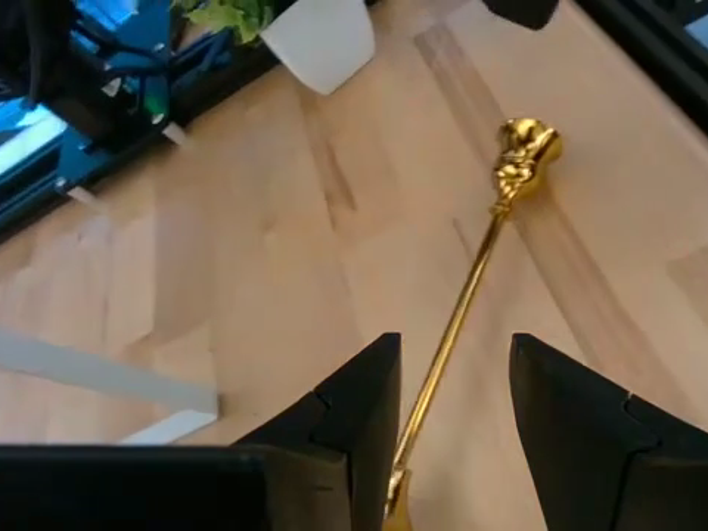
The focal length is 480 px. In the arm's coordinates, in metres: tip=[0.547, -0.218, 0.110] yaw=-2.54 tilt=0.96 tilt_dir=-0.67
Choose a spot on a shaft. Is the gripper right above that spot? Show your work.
Shaft: pixel (413, 428)
Going straight down, the gripper lands at: (538, 444)
Offset right in the image: about -0.042 m
Offset up in the image: about 0.004 m
Image right, in the arm's axes = (cos(yaw), sin(yaw)) = (cos(-2.54), sin(-2.54)) = (-0.824, -0.566)
Image up, in the arm's axes = (-sin(yaw), cos(yaw)) = (0.566, -0.824)
Move = offset right * image right + offset up * image up = -0.042 * (-0.824, -0.566) + 0.004 * (0.566, -0.824) = (0.037, 0.020) m
Target = tip + move = (0.547, -0.218) + (0.037, 0.020) = (0.584, -0.198) m
Length of the move = sqrt(0.037^2 + 0.020^2) = 0.042 m
Lined up (within 0.02 m)? 0.042 >= 0.02, so no
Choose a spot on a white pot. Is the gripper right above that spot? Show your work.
White pot: pixel (320, 37)
Going straight down, the gripper lands at: (538, 444)
Offset right in the image: about -0.096 m
Offset up in the image: about 0.249 m
Image right, in the arm's axes = (cos(yaw), sin(yaw)) = (cos(-2.54), sin(-2.54)) = (-0.824, -0.566)
Image up, in the arm's axes = (-sin(yaw), cos(yaw)) = (0.566, -0.824)
Move = offset right * image right + offset up * image up = -0.096 * (-0.824, -0.566) + 0.249 * (0.566, -0.824) = (0.220, -0.151) m
Target = tip + move = (0.547, -0.218) + (0.220, -0.151) = (0.767, -0.369) m
Length of the move = sqrt(0.220^2 + (-0.151)^2) = 0.267 m
Lined up (within 0.02 m)? 0.267 >= 0.02, so no
